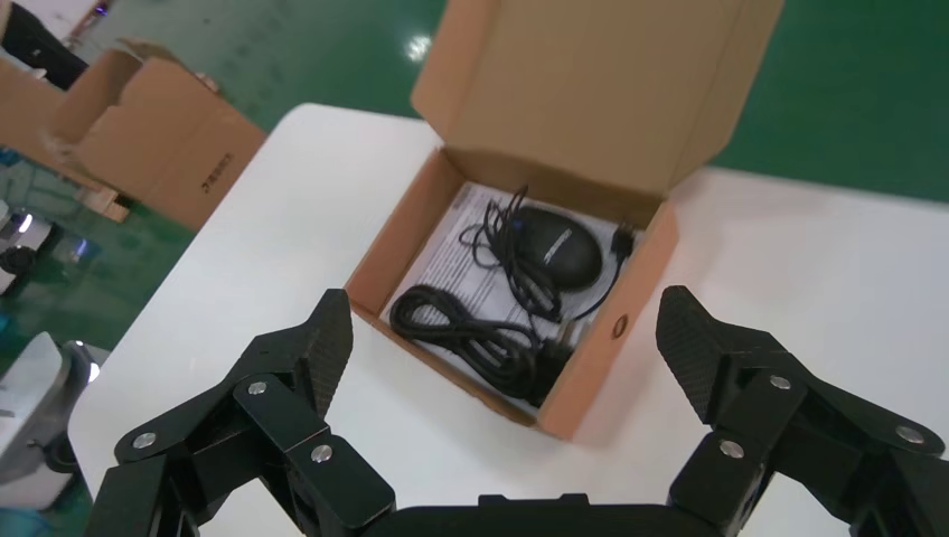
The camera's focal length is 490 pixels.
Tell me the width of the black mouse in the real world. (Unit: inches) 1.7 in, roughly.
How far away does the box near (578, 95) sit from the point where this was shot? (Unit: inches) The box near (578, 95) sits about 14.4 in away.
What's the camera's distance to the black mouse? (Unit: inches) Roughly 14.0 in from the viewpoint.
